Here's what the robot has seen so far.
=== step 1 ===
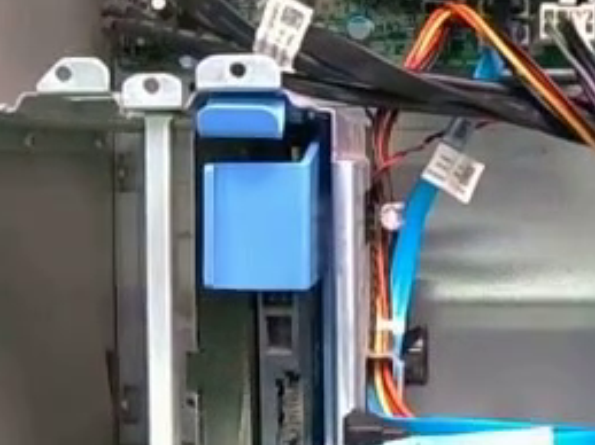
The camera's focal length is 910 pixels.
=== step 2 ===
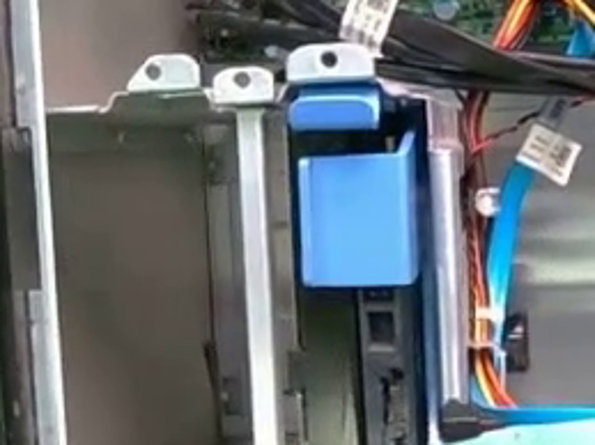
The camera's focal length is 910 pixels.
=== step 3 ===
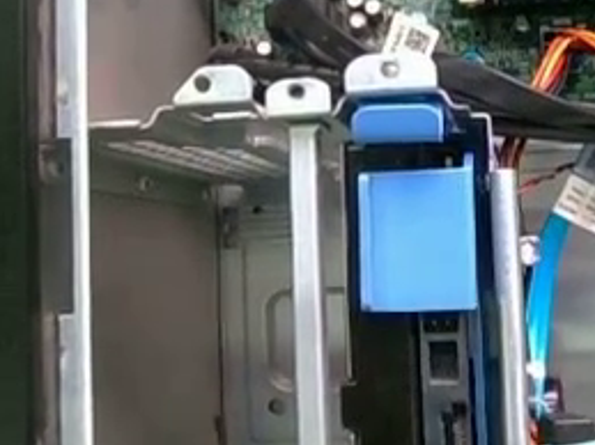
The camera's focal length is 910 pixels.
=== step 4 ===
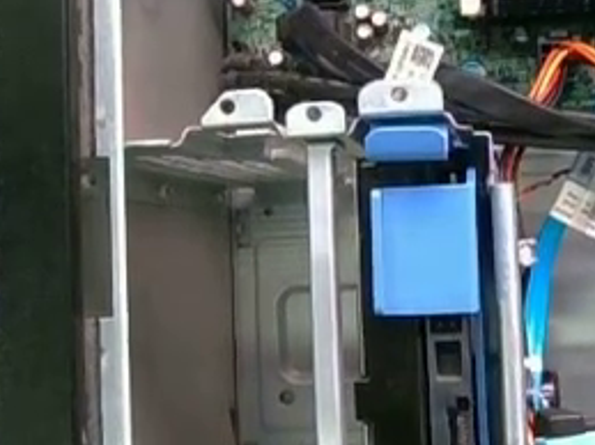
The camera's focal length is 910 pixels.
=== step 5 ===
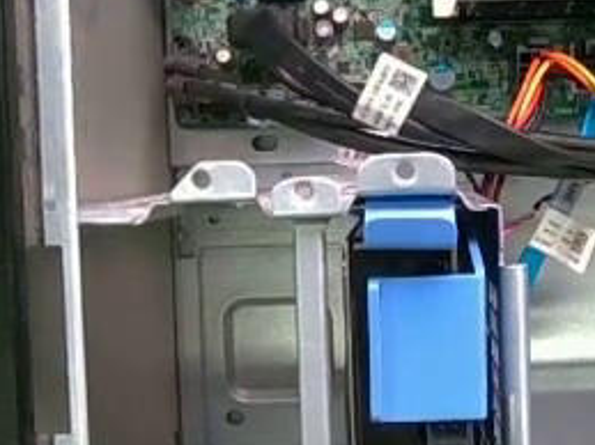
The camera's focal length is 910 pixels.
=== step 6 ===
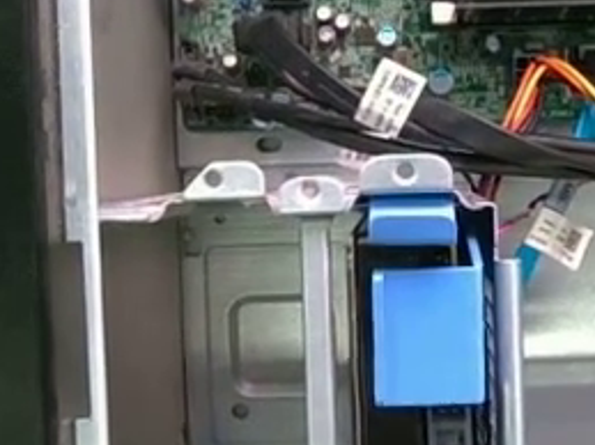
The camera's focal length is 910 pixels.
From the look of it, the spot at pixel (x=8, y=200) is 0.162 m from the camera.
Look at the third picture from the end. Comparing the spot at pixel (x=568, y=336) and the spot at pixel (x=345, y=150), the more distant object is the spot at pixel (x=568, y=336).
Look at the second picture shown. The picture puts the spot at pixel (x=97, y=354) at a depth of 0.253 m.
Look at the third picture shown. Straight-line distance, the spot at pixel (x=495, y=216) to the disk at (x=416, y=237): 0.021 m.
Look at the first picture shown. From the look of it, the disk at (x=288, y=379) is 0.196 m from the camera.
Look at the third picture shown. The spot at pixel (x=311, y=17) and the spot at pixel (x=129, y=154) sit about 0.068 m from each other.
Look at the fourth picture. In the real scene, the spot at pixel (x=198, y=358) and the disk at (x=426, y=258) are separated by 0.138 m, point to point.
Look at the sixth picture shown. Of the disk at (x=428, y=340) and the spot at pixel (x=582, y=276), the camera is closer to the disk at (x=428, y=340).
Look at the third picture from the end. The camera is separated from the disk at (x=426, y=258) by 0.183 m.
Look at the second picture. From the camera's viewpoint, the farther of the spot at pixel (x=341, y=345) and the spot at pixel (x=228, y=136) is the spot at pixel (x=228, y=136).
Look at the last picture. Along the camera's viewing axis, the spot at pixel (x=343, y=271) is 0.182 m out.
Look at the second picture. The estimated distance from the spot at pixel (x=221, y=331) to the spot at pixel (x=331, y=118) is 0.188 m.
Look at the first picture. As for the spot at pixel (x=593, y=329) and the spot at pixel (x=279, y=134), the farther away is the spot at pixel (x=593, y=329).
